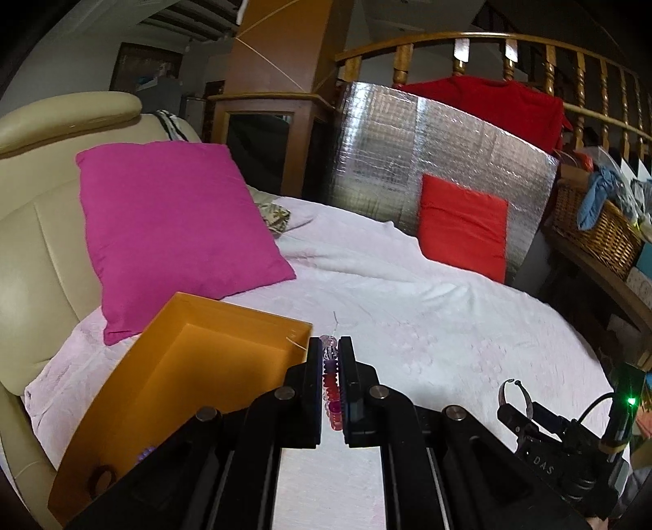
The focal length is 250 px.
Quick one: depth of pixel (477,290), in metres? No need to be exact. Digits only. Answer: 0.62
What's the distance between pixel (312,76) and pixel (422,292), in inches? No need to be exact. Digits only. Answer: 31
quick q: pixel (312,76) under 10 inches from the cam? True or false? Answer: False
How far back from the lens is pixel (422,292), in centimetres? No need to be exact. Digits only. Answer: 56
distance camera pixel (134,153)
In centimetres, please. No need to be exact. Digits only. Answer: 31
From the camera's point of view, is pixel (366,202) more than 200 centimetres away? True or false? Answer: False
